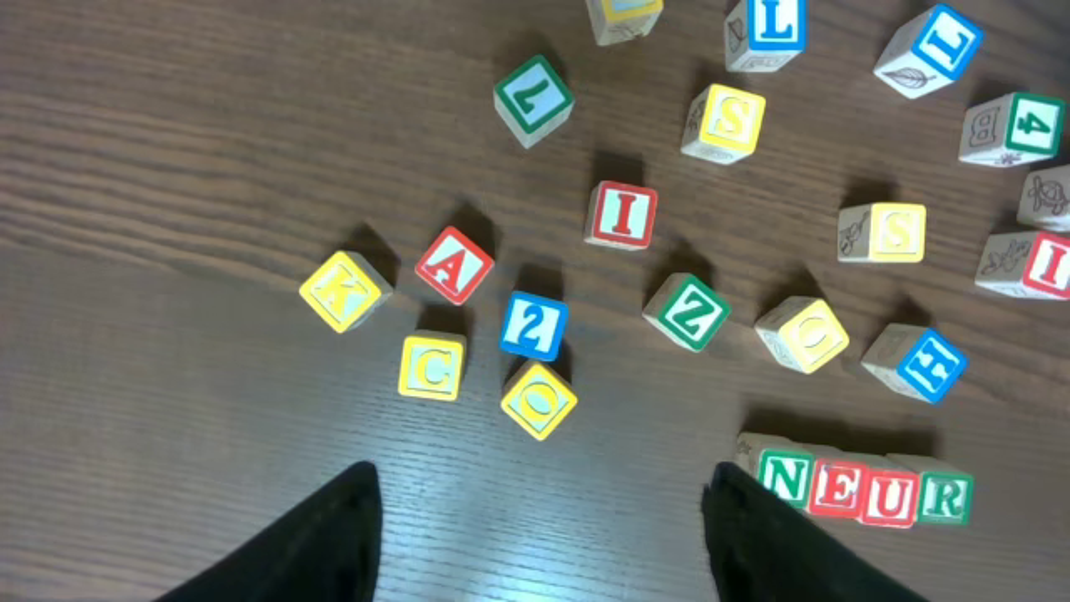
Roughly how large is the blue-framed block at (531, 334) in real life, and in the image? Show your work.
Physical span ≈ 3.1 cm
Opposite edges: (526, 357), (541, 297)
Apparent span = √((541 − 526)² + (357 − 297)²) = 62 px
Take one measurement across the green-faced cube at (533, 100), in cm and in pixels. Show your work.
Physical span ≈ 3.5 cm
Opposite edges: (505, 122), (561, 80)
Apparent span = √((561 − 505)² + (122 − 80)²) = 70 px
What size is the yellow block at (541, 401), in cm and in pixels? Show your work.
Physical span ≈ 3.3 cm
Opposite edges: (514, 378), (562, 420)
Apparent span = √((562 − 514)² + (420 − 378)²) = 64 px
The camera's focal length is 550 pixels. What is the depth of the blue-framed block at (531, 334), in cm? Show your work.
Depth = focal length × physical span / apparent span = 550 × 3.1 / 62 = 27.5 cm
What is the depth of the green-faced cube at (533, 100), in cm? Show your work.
Depth = focal length × physical span / apparent span = 550 × 3.5 / 70 = 27.5 cm
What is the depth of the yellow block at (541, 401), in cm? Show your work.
Depth = focal length × physical span / apparent span = 550 × 3.3 / 64 = 28.4 cm
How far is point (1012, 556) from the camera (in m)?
0.329
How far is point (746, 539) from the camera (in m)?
0.077
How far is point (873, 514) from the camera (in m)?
0.290
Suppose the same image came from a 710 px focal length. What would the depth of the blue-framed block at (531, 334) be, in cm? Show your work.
Depth = focal length × physical span / apparent span = 710 × 3.1 / 62 = 35.5 cm
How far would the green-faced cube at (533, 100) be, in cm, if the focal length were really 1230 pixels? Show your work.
Depth = focal length × physical span / apparent span = 1230 × 3.5 / 70 = 61.5 cm
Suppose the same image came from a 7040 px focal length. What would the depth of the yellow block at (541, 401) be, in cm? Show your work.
Depth = focal length × physical span / apparent span = 7040 × 3.3 / 64 = 363.0 cm
